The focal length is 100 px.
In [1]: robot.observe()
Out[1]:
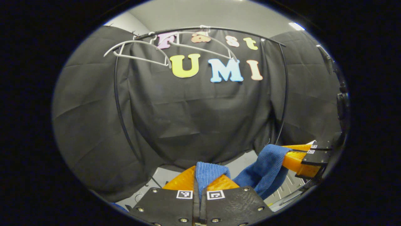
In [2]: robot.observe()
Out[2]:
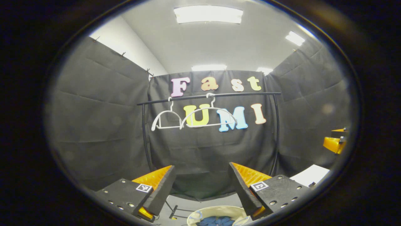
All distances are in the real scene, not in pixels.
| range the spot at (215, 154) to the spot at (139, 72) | 63.0 inches |
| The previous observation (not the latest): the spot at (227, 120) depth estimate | 40.0 inches |
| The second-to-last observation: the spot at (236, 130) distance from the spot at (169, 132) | 29.6 inches |
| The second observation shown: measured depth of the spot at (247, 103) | 46.4 inches |
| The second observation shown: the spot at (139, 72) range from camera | 45.0 inches |
